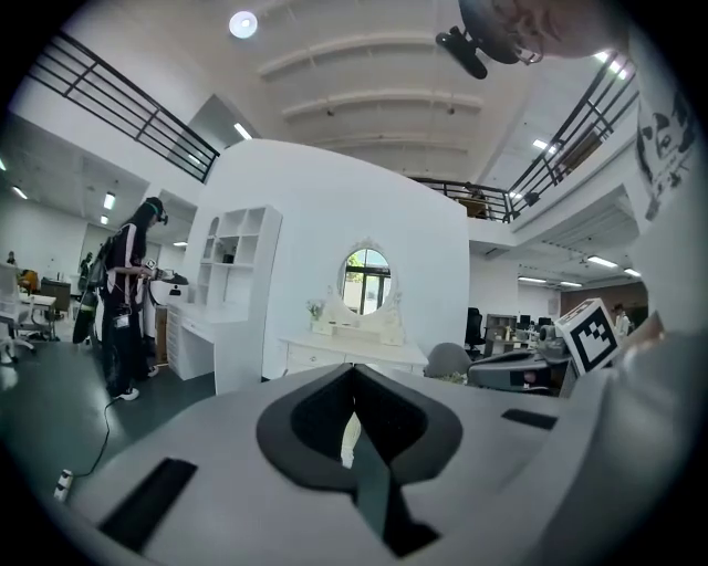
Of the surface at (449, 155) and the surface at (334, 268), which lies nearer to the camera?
the surface at (334, 268)

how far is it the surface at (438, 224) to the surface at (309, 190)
1.40 metres

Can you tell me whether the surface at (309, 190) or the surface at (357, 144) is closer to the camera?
the surface at (309, 190)

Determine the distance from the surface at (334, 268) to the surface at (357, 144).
5.03 metres

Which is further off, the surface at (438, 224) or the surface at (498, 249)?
the surface at (498, 249)

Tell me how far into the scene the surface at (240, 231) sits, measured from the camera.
1.54 metres

